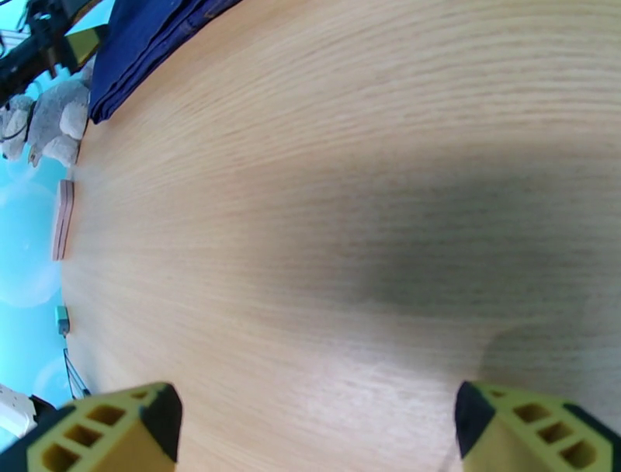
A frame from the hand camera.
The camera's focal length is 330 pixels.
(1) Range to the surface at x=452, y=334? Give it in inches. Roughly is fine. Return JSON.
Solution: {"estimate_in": 4}
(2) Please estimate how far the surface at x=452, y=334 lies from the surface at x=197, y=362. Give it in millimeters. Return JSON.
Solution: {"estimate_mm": 161}
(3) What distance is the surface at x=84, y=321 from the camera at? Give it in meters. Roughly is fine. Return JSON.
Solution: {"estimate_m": 0.38}
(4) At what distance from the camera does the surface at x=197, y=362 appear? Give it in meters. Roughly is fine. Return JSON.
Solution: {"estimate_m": 0.19}
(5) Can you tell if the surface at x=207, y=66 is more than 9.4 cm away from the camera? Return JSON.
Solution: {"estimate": true}
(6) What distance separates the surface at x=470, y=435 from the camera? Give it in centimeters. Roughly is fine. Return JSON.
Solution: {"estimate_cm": 8}
